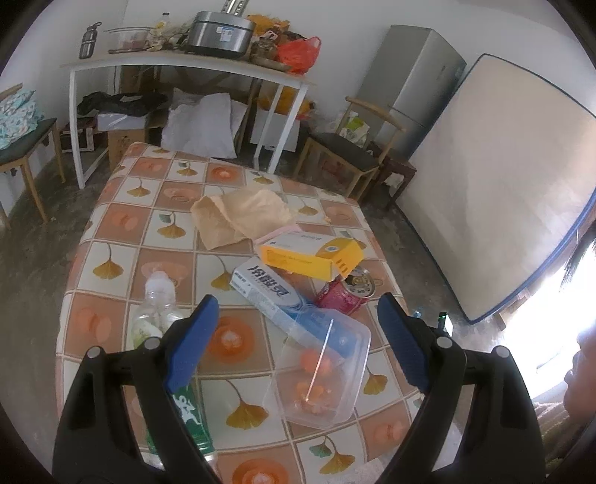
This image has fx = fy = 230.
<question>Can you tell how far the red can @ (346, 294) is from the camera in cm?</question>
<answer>29.1 cm.</answer>
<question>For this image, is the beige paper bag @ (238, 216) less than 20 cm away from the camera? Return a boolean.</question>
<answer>False</answer>
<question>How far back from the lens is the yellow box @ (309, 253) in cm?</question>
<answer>28.8 cm.</answer>
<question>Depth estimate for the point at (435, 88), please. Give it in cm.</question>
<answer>148.4 cm.</answer>
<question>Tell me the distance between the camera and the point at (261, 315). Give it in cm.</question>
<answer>31.8 cm.</answer>
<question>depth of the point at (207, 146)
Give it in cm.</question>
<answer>134.8 cm.</answer>
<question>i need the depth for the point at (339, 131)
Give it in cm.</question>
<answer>148.2 cm.</answer>
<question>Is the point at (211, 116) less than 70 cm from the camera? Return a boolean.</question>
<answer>False</answer>
